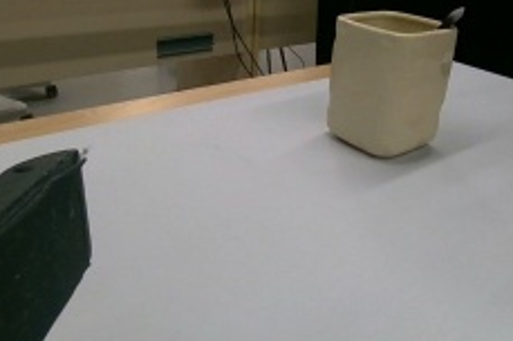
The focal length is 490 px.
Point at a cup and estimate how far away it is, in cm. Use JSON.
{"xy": [393, 52], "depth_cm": 37.0}
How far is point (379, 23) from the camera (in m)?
0.44
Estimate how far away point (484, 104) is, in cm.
55.6
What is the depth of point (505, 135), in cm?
47.3
